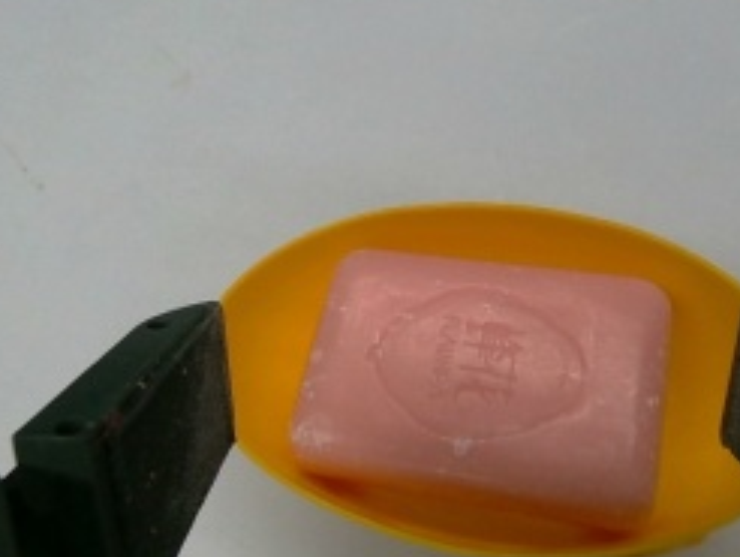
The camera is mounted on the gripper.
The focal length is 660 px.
Input: how big is the pink soap bar at (482, 386) lengthwise
Report lengths in cm. Use a full sentence.
Output: The longest visible dimension of the pink soap bar at (482, 386) is 7.4 cm.
Input: Before I do anything, I need to know how wide the pink soap bar at (482, 386) is. Report lengths in cm. Use a full sentence.
Output: Measured across, the pink soap bar at (482, 386) comes to 5.0 cm.
Input: What depth would a depth sensor at the camera report for the glossy yellow plastic bowl at (491, 233), in cm? Use a full sentence.
Output: The camera is separated from the glossy yellow plastic bowl at (491, 233) by 15.4 cm.
Input: Tell me how far into the scene the pink soap bar at (482, 386) sits, measured from the camera. Report lengths in cm. Use a full sentence.
Output: From where the picture was taken, the pink soap bar at (482, 386) is about 13.5 cm away.
